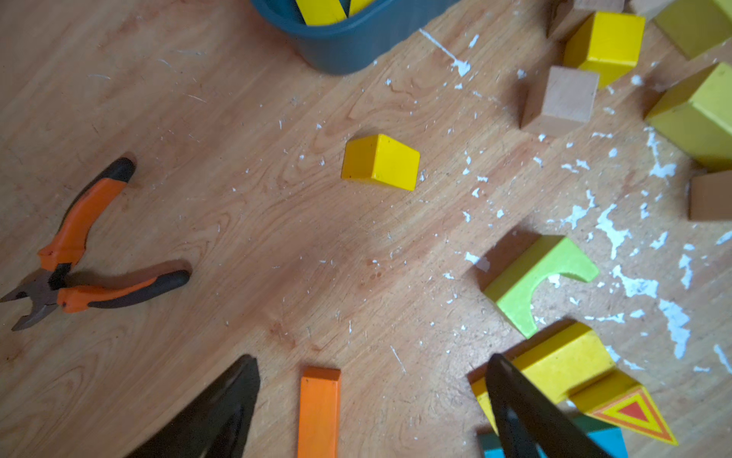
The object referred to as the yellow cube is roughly 58 millimetres long.
